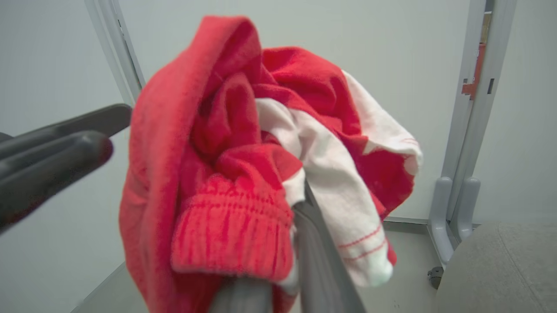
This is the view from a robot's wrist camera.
Would you say pixel [437, 249] or pixel [87, 143] is farther from the camera?
Answer: pixel [437, 249]
Which lies at the greater depth: pixel [449, 204] or pixel [392, 61]?
Answer: pixel [449, 204]
Give me the depth of pixel [424, 69]. I need it in mm. Number only.
Answer: 499
If you stretched a string from pixel [87, 143] straight to pixel [392, 61], how long would it be (mm)? Number only.
Answer: 601
distance camera pixel [399, 286]
I need it in mm. Number only.
Answer: 558
Less than 200 millimetres between the lens and pixel [55, 265]? Reply YES or NO.
Answer: NO
